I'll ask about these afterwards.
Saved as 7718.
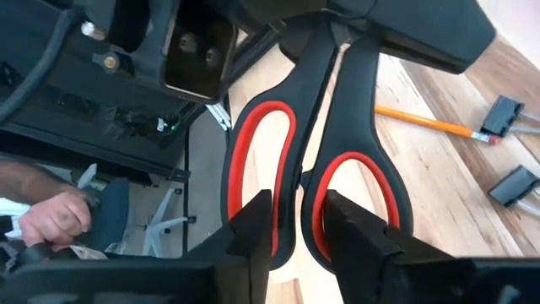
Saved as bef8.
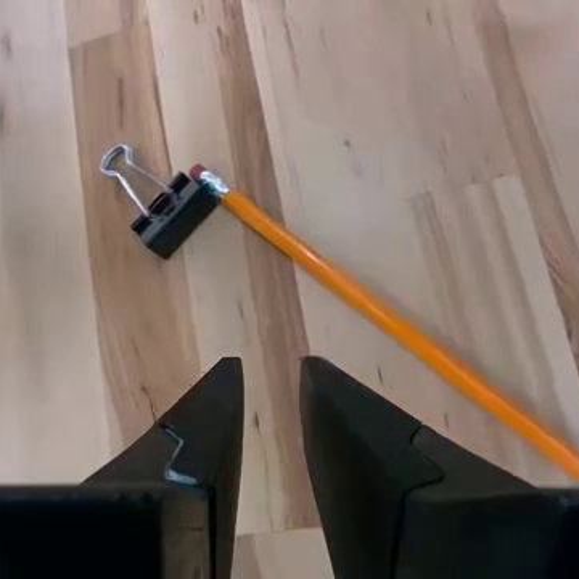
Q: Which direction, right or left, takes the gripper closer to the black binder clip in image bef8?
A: left
